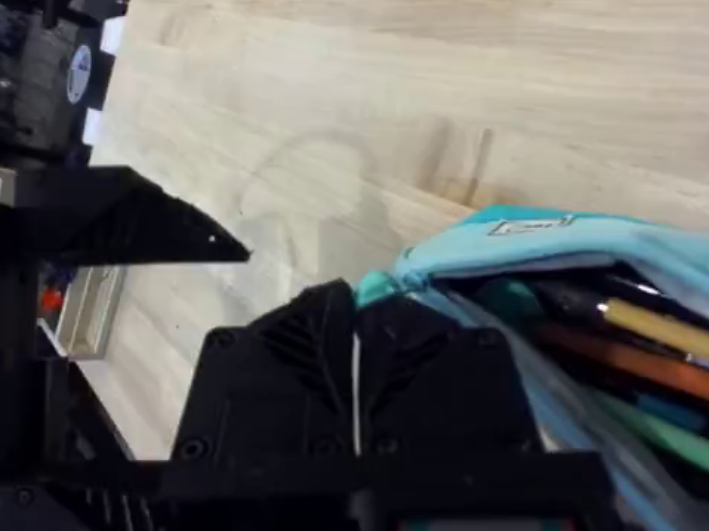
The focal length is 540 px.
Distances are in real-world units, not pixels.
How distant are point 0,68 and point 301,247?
4.053 meters

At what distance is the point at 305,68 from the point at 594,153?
0.247m

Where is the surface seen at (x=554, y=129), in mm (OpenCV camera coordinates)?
(104, -71, 282)

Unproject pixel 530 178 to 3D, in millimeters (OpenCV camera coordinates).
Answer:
(94, -47, 289)

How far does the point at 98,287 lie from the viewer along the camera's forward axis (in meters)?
0.635

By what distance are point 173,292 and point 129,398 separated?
0.139 metres

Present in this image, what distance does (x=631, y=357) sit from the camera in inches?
8.53

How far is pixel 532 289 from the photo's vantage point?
0.240 m

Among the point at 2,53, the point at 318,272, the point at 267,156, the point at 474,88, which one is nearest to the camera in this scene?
the point at 474,88

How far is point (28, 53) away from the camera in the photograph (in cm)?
348.7

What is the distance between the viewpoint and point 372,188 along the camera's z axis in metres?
0.367

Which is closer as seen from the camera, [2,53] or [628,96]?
[628,96]

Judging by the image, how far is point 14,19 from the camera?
11.534 ft

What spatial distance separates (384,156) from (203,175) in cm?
22.8

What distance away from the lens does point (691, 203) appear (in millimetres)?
237

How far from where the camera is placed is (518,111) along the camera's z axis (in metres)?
0.298

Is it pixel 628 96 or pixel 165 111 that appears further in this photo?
pixel 165 111

